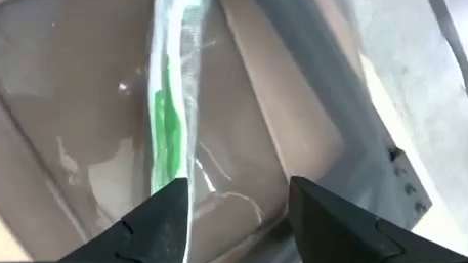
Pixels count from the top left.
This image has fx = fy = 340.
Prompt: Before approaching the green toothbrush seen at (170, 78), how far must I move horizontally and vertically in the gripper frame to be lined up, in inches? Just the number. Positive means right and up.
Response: (-1.3, 1.0)

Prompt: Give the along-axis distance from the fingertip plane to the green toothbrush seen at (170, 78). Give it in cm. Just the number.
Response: 6.6

